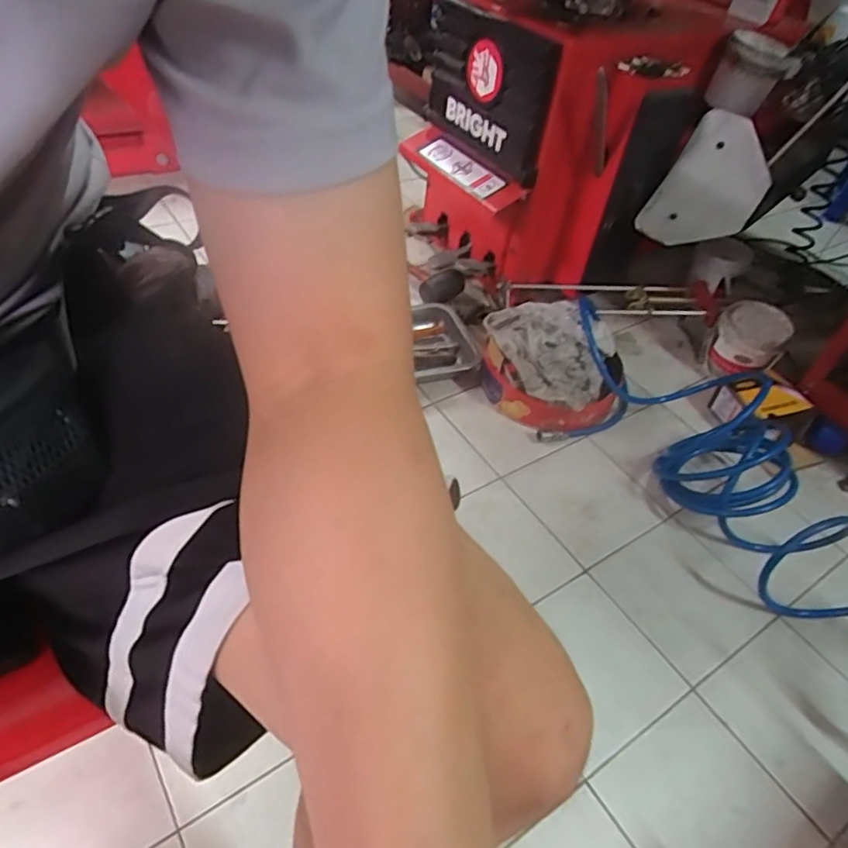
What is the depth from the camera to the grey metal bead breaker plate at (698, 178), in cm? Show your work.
Opposite edges: (750, 119), (665, 246)
Physical size across the view: about 26.2 cm
Size in pixels = sqrt((750 - 665)^2 + (246 - 119)^2) = 153 px
Focal length: about 610 px
Depth = focal length * physical size / size in pixels = 610 * 26.2 / 153 = 104.5 cm
